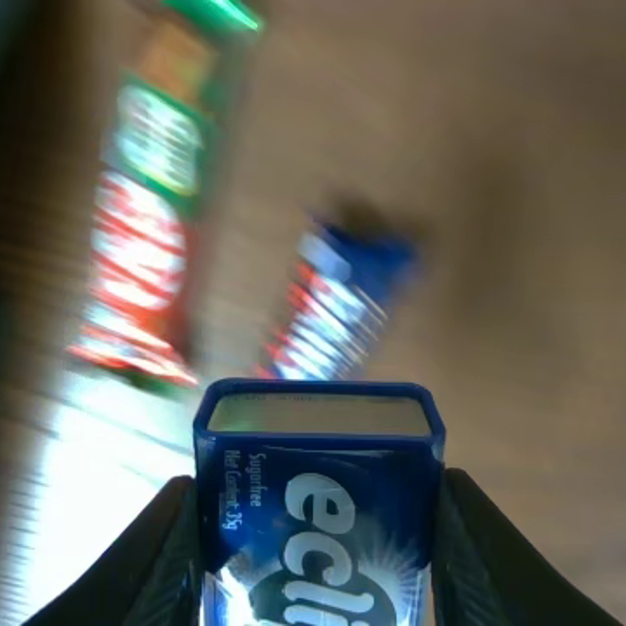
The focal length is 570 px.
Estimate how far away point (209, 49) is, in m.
0.193
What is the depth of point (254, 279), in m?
0.211
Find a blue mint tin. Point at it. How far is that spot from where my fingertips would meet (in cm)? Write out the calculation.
Where the fingertips would meet: pixel (306, 518), depth ≈ 9.5 cm
Blue mint tin: pixel (319, 451), depth ≈ 8.3 cm
Ahead = object depth - fingertip depth = 8.3 - 9.5 = -1.2 cm
Right of the fingertips ≈ 0.2 cm
Down from the fingertips ≈ -1.4 cm
Straight-line distance = sqrt(ahead^2 + right^2 + down^2) = sqrt((-1.2)^2 + 0.2^2 + (-1.4)^2) = 1.9 cm
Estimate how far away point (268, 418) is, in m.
0.087
